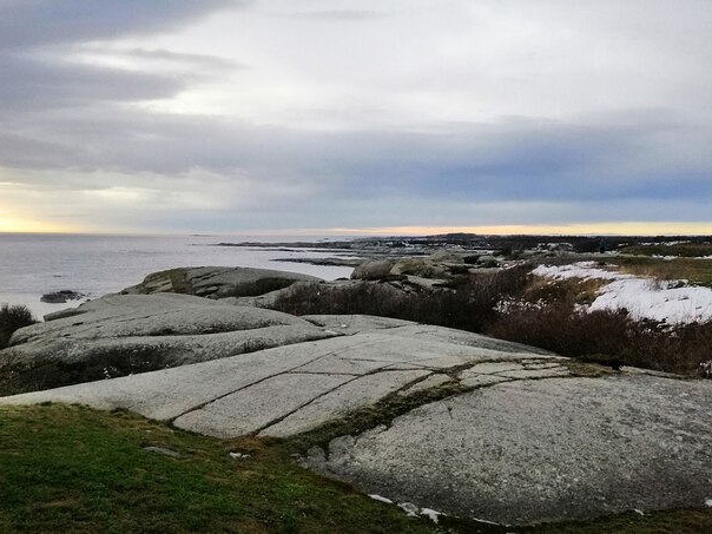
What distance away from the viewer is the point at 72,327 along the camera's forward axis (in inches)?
758

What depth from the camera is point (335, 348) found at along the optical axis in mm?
14382

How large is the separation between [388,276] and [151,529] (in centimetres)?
2839

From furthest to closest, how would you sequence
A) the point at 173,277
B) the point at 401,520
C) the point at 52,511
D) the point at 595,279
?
the point at 173,277 → the point at 595,279 → the point at 401,520 → the point at 52,511

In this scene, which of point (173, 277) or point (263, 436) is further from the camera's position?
point (173, 277)

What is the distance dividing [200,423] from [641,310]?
45.4ft

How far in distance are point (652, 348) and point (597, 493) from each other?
9.12 meters

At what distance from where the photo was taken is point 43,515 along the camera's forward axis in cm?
576

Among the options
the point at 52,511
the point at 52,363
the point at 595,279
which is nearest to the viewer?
the point at 52,511

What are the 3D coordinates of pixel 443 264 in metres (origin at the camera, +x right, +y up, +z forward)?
(6.28, 0.16, 44.32)

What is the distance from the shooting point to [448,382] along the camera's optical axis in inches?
447

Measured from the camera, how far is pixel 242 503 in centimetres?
673

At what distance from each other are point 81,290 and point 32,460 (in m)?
52.2

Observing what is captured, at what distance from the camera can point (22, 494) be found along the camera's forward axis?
6130 mm

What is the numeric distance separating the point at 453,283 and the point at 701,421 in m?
23.6

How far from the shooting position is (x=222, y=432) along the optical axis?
9933 millimetres

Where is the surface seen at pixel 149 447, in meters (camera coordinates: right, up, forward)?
(-2.82, -2.46, 8.42)

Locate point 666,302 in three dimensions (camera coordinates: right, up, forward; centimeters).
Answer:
(917, -105, 1830)

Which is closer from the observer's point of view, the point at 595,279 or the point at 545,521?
the point at 545,521

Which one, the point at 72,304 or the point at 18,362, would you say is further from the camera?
the point at 72,304

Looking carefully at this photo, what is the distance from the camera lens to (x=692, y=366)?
1423 centimetres

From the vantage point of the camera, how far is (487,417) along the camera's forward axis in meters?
9.76

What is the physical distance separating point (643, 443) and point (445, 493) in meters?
3.42
